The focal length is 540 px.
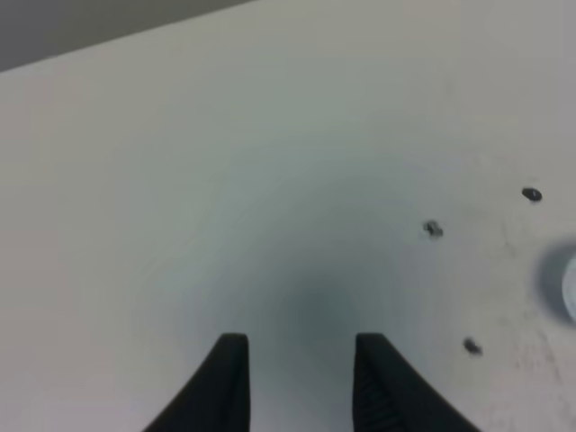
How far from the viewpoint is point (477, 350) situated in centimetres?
34.0

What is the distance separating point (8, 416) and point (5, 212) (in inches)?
5.35

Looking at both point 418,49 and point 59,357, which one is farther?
point 418,49

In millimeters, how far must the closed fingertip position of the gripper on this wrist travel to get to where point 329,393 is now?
229

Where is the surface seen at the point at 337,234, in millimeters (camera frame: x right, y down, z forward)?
(30, 10, 366)

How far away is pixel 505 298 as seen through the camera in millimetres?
348

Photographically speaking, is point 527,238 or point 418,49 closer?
point 527,238

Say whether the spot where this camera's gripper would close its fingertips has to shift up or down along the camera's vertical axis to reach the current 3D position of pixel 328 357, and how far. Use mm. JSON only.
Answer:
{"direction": "down", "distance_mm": 57}

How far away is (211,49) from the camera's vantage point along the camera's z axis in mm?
412

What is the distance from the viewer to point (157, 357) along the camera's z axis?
351 mm

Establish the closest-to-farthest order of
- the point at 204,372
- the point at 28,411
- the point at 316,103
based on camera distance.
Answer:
the point at 204,372
the point at 28,411
the point at 316,103

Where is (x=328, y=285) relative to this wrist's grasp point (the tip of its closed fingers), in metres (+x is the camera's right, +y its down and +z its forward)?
(0.020, 0.013, 0.233)

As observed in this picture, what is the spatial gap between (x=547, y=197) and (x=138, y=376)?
29.0 cm

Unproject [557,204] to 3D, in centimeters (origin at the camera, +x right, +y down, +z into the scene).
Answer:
(17.4, -1.0, 36.3)

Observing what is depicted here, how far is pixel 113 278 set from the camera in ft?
1.203

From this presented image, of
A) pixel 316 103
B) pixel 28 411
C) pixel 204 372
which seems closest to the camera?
pixel 204 372

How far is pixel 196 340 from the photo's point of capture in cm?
35.2

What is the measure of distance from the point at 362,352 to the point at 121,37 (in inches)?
14.95

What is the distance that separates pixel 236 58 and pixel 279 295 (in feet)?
0.594

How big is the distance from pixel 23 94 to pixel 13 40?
0.045 m

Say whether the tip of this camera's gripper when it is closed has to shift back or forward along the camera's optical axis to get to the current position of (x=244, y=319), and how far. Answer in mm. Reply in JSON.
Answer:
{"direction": "forward", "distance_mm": 230}

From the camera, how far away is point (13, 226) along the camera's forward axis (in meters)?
0.381

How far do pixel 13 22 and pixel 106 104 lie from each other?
9.8 centimetres

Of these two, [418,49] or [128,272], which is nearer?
[128,272]

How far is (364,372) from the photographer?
109 millimetres

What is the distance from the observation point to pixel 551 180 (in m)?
0.367

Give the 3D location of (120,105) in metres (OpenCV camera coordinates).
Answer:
(-0.127, -0.083, 0.403)
